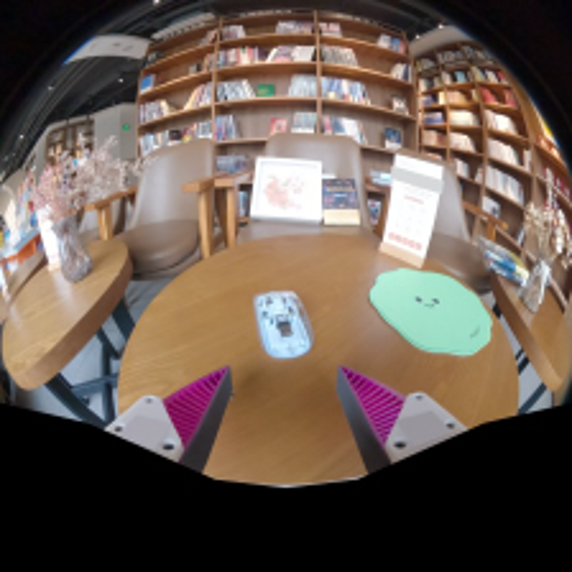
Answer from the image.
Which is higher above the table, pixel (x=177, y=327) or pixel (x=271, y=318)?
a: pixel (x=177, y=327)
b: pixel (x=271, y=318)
b
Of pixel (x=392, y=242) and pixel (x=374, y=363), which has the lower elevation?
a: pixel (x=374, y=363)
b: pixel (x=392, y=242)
a
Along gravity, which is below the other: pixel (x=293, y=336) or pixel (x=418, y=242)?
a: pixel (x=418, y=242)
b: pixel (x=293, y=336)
b
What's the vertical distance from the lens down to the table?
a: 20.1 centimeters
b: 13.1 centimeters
a
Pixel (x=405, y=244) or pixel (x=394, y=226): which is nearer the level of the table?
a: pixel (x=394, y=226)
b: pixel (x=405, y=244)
b
